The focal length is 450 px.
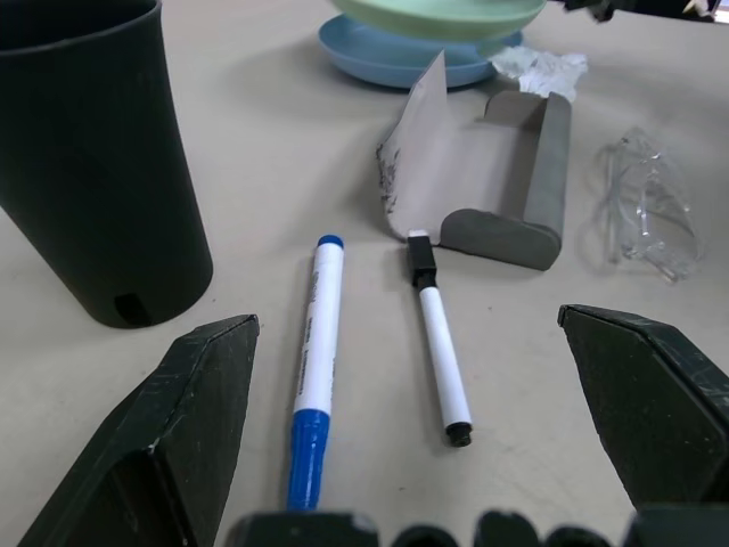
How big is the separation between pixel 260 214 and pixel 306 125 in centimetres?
9.9

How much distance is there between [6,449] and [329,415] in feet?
0.328

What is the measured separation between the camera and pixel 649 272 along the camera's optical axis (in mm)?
205

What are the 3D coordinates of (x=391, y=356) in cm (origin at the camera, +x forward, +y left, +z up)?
(16.5, -1.0, -3.0)

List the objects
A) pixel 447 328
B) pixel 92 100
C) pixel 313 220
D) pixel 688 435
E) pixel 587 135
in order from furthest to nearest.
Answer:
pixel 587 135 → pixel 313 220 → pixel 447 328 → pixel 92 100 → pixel 688 435

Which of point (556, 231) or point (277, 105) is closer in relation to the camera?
point (556, 231)

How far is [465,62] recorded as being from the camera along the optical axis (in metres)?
0.353

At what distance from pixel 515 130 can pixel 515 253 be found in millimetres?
123

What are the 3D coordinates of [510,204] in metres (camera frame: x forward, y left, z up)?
(0.228, -0.074, 0.036)

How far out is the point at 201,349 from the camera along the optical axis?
74mm

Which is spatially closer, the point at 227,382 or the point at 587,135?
the point at 227,382

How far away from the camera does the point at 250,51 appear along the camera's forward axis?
0.381 meters

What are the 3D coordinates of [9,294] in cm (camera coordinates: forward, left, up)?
(18.3, 14.7, -0.8)

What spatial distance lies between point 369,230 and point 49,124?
134mm

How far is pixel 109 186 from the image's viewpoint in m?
0.130

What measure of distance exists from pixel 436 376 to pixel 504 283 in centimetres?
6.3

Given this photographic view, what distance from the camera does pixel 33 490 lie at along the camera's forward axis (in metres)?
0.127

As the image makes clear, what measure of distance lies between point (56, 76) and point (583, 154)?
0.896ft

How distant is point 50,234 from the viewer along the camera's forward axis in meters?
0.133

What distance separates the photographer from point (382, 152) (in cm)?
18.5

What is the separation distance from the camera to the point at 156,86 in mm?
129

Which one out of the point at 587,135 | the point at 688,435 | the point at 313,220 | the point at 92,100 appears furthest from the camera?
the point at 587,135

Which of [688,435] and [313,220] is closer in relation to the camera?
[688,435]
